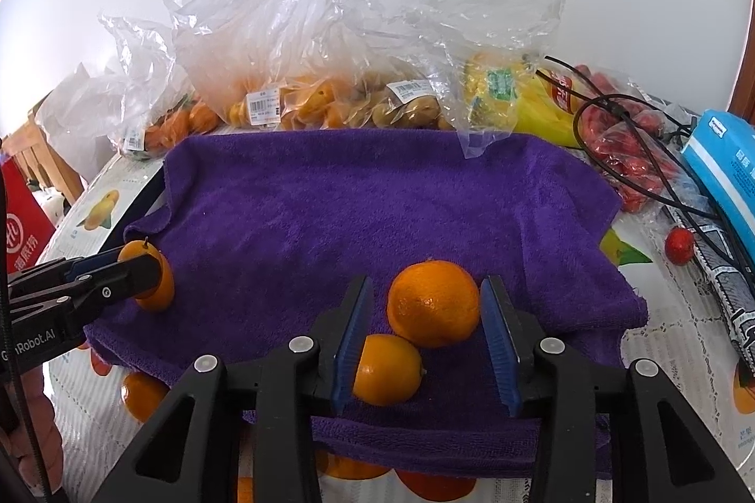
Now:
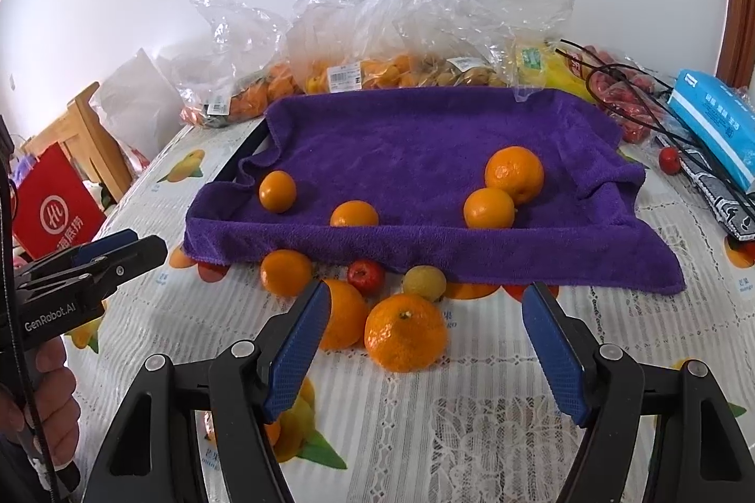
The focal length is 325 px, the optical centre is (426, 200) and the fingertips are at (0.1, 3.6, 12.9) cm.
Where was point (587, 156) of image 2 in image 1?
[561, 270]
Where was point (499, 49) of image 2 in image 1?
[441, 81]
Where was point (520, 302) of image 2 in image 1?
[417, 494]
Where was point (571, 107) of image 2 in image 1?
[547, 171]
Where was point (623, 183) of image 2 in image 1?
[608, 331]
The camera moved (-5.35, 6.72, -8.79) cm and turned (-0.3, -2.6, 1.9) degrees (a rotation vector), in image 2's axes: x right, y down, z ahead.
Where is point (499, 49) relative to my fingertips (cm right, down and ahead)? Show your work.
Match in image 1: (441, 81)
Lens distortion: too large to triangulate
Depth by eye ≈ 28.1 cm
Right of the camera ≈ 6.9 cm
Down from the camera ≈ -14.4 cm
From the fingertips = (right, down, depth) − fingertips = (6.9, -14.4, 28.1) − (0.1, 3.6, 12.9) = (6.8, -18.0, 15.2) cm
Would closing now pinch that exact spot? no
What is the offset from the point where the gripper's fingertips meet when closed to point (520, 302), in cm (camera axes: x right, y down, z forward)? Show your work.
Match in image 1: (417, 494)
Lens distortion: too large to triangulate
Depth by eye ≈ 18.9 cm
Right of the camera ≈ 5.8 cm
Down from the camera ≈ 6.3 cm
From the fingertips = (right, down, depth) − fingertips = (5.8, 6.3, 18.9) − (0.1, 3.6, 12.9) = (5.7, 2.7, 6.0) cm
Would closing now pinch that exact spot? no
